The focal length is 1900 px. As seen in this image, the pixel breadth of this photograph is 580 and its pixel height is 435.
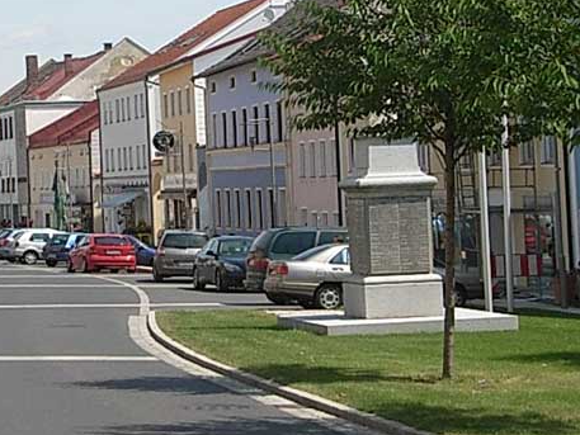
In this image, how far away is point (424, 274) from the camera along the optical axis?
26.8 m

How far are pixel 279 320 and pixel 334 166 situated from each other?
116 ft

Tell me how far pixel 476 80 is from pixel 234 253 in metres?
31.5

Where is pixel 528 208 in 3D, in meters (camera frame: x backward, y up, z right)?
(-44.81, 0.21, 5.60)

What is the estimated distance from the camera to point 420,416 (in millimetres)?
15270

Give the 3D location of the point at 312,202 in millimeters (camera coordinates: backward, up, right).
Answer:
(-67004, 537, 804)

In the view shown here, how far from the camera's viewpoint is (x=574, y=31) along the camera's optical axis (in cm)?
1371

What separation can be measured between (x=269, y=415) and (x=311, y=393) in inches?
45.6

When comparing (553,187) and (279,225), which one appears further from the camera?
(279,225)

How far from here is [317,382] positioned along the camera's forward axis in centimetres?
1870

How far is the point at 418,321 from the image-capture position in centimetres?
2628

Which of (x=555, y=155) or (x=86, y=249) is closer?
(x=555, y=155)

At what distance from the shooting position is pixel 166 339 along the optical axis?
2614cm

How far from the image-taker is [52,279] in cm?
5685

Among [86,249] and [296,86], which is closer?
[296,86]

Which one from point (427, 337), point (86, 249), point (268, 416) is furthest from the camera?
point (86, 249)

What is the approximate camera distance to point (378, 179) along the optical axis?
26.1m

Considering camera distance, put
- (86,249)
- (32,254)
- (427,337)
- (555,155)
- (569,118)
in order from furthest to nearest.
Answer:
1. (32,254)
2. (86,249)
3. (555,155)
4. (427,337)
5. (569,118)

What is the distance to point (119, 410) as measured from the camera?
1701cm

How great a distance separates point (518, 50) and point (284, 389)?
17.4ft

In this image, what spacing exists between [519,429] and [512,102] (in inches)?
96.7

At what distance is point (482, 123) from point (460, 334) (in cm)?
782

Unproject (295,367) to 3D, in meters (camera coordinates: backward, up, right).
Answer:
(-20.60, -1.63, 0.05)
